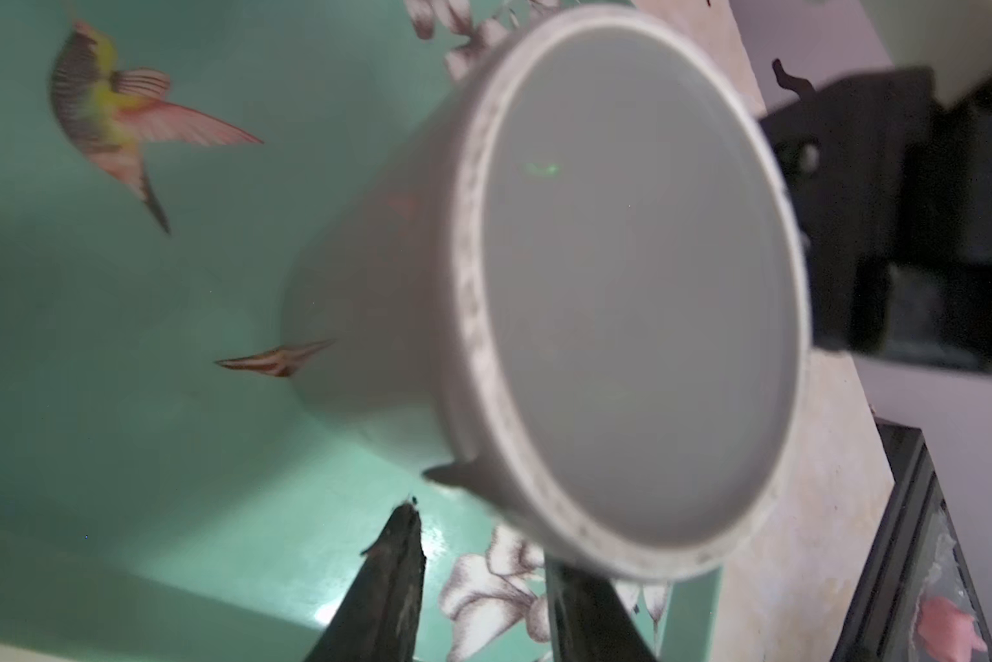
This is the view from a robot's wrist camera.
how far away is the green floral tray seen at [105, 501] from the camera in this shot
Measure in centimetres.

11.3

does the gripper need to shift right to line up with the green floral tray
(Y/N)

N

